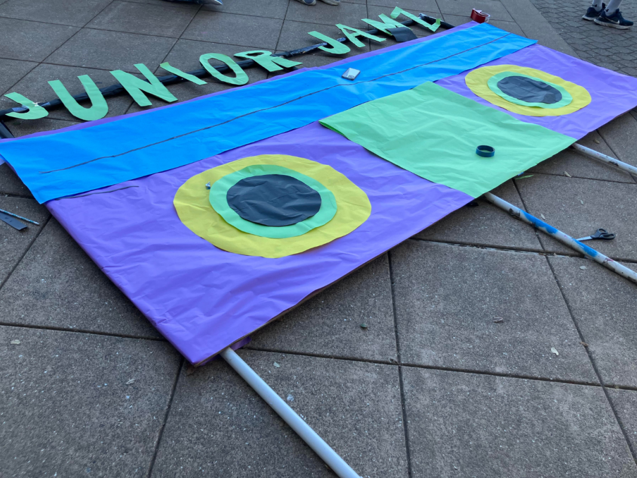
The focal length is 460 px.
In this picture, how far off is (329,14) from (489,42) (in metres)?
1.84

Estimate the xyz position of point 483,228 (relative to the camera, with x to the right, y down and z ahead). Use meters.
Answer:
(0.92, -0.06, 2.61)

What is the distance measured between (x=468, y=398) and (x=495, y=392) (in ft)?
0.39

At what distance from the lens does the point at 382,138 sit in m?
3.09

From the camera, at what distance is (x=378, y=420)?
5.56 feet

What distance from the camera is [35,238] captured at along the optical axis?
221 cm

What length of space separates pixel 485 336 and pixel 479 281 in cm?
34

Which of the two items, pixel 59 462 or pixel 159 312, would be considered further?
pixel 159 312

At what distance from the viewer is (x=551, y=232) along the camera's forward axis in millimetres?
2591

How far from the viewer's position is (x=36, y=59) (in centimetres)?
371

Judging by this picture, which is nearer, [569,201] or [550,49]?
[569,201]

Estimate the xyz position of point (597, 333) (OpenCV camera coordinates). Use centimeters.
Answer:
(126, 42, 211)

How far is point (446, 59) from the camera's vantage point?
4269 mm

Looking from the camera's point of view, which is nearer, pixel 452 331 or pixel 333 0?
pixel 452 331

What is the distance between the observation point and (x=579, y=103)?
149 inches

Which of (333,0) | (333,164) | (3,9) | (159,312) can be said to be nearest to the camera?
(159,312)

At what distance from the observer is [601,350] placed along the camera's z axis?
80.2 inches

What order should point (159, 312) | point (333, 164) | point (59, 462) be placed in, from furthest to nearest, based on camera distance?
1. point (333, 164)
2. point (159, 312)
3. point (59, 462)

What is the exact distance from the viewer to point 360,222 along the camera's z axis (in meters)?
2.44

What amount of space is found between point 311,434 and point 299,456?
0.27ft

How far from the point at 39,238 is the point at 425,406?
192 cm

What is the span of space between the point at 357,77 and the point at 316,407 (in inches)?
115

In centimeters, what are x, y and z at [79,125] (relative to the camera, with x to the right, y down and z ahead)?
(-151, -71, 290)
